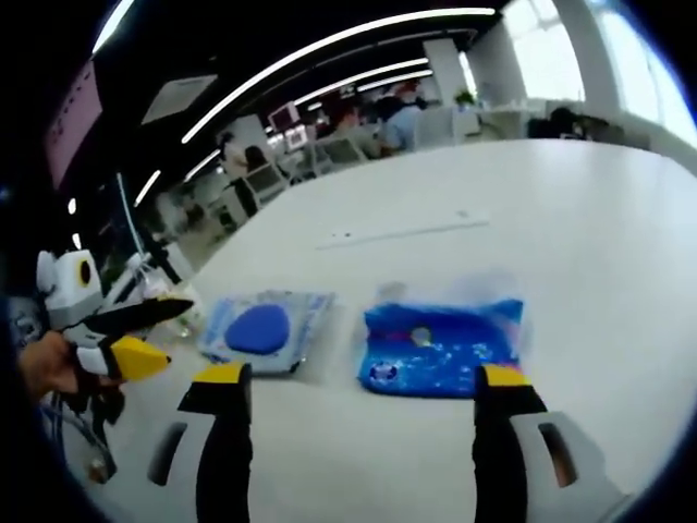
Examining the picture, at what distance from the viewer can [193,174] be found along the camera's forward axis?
158.17 inches

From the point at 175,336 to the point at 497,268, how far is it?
1.828ft

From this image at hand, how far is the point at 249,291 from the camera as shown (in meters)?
0.372

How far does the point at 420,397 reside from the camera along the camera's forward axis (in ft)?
0.509

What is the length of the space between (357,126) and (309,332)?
78.68 inches

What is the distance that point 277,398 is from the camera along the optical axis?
0.191 m

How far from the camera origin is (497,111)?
2060mm

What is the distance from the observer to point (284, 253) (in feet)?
1.460

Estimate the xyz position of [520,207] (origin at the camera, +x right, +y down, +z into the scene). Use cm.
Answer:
(26.2, -9.6, 30.2)

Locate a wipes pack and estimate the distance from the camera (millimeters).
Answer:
[264, 329], 259 millimeters

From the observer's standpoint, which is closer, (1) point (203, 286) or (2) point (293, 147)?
(1) point (203, 286)

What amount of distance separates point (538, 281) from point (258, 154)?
2.761 m

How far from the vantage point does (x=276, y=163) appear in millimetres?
2298

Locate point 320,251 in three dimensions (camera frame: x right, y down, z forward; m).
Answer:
(-0.067, -0.026, 0.398)

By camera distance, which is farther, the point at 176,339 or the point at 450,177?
the point at 450,177

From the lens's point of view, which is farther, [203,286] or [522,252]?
[203,286]

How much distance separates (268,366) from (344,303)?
0.115m

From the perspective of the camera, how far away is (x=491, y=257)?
0.804ft

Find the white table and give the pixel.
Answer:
(566, 218)

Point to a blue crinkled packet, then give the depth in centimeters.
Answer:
(441,343), 17.2 centimeters
